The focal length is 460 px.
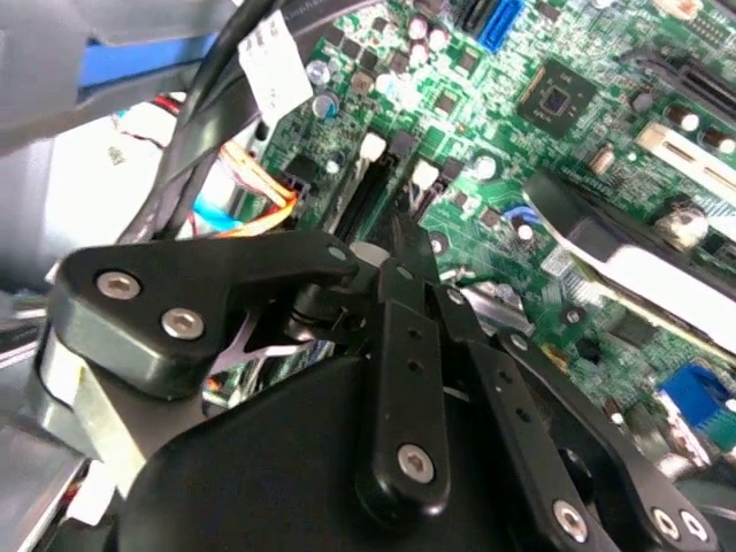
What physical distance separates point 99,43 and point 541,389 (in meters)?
0.115

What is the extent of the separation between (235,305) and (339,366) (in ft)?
0.084

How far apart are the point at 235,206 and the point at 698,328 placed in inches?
6.60

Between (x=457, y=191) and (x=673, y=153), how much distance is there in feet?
0.248

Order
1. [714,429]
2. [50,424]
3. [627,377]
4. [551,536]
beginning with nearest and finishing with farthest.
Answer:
[551,536] → [50,424] → [714,429] → [627,377]

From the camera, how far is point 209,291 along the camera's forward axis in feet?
0.277

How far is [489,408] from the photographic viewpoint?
86mm

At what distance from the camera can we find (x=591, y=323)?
0.213 metres

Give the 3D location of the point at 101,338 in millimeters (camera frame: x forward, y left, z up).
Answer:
(70, 41, -10)

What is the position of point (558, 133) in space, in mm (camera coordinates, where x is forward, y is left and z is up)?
(170, -72, 52)

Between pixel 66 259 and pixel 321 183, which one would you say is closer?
pixel 66 259

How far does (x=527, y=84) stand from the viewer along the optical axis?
6.39 inches

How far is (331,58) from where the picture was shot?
161mm

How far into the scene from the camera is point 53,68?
0.063 meters

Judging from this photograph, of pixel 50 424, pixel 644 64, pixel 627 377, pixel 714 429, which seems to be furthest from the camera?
pixel 627 377

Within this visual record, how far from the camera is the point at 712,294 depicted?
0.123 m

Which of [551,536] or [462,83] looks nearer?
[551,536]

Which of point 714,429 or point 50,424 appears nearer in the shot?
point 50,424

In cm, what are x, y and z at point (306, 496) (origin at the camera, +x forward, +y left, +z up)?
(6.1, 0.8, -3.0)

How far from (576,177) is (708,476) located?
0.130 metres

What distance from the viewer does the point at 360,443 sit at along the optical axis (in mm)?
70

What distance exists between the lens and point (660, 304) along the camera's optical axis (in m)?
0.123

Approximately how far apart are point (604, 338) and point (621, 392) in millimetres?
40
